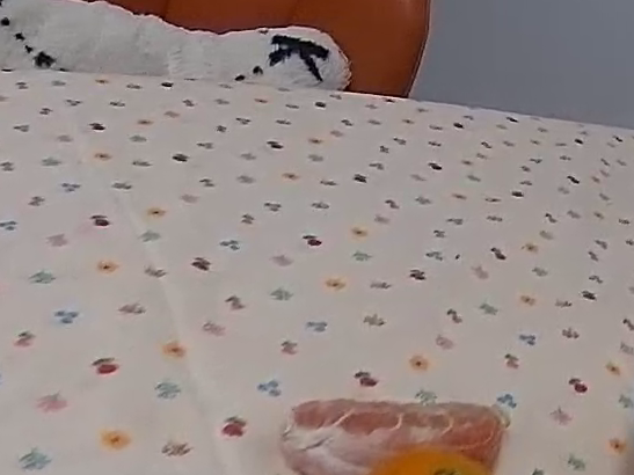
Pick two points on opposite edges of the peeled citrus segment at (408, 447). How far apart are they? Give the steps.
Real span: about 6.7 cm
Opposite edges: (282, 444), (499, 450)
Span in the image = sqrt((499 - 282)^2 + (450 - 444)^2) = 217 px
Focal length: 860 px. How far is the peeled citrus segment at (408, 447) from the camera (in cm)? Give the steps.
Distance = focal length * real span / span in the image = 860 * 6.7 / 217 = 26.6 cm
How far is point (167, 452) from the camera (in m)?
0.247
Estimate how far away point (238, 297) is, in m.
0.318
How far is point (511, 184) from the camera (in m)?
0.459
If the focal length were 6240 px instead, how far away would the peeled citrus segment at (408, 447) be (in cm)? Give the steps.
Distance = focal length * real span / span in the image = 6240 * 6.7 / 217 = 192.7 cm
